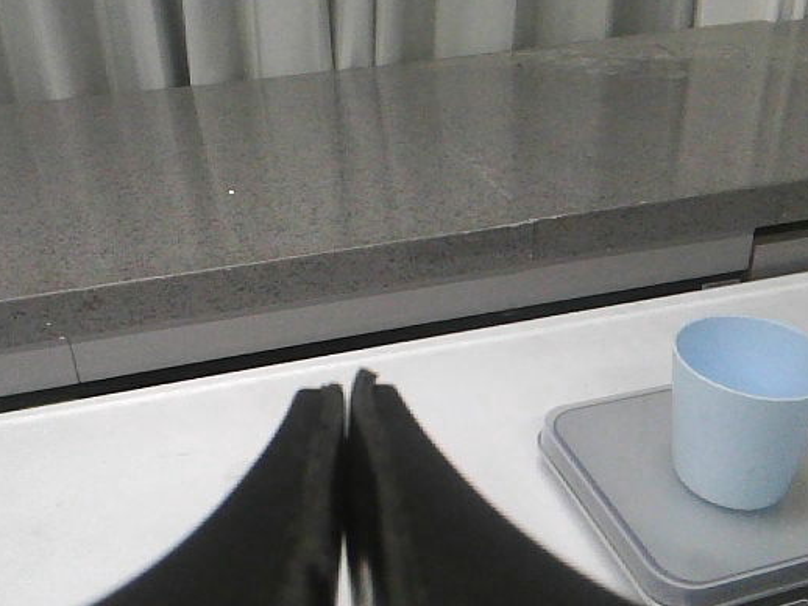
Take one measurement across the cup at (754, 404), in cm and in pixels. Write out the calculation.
Real size ~ 10.0 cm
Endpoints: (754, 317), (754, 508)
Size in the image = 508 - 317 = 191 px
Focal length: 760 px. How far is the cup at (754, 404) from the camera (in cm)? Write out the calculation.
Distance from the camera = focal length * real size / size in the image = 760 * 10.0 / 191 = 39.8 cm
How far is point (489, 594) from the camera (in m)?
0.065
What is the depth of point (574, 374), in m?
0.589
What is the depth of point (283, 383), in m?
0.600
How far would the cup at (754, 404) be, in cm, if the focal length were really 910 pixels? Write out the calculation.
Distance from the camera = focal length * real size / size in the image = 910 * 10.0 / 191 = 47.6 cm
